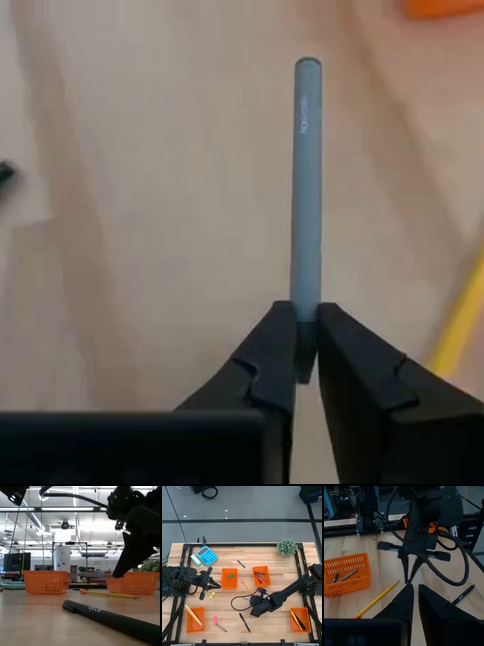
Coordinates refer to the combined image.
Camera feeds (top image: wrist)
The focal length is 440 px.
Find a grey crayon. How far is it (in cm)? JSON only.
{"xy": [305, 190], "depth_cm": 11.2}
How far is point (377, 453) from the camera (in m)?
0.07
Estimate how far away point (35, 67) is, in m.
0.17
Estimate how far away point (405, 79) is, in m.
0.18
